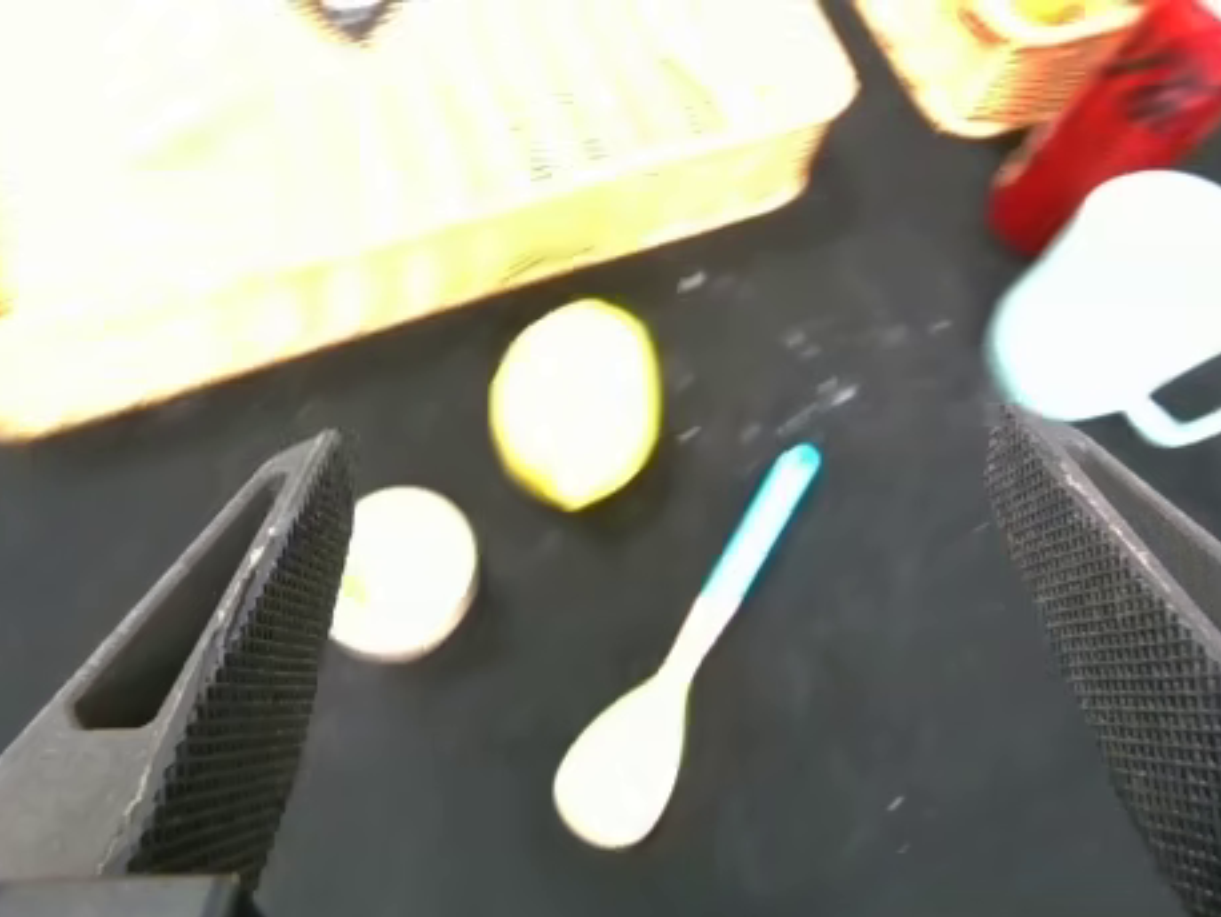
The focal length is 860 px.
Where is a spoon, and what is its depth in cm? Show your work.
Pixel: (683, 667)
Opposite edges: (585, 841), (775, 459)
Apparent size = √((775 − 585)² + (841 − 459)²) = 427 px
Real size ≈ 18.0 cm
Depth = focal length × real size / apparent size = 860 × 18.0 / 427 = 36.3 cm
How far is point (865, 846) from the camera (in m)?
0.34
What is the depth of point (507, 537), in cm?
36.5
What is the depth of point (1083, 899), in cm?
33.7
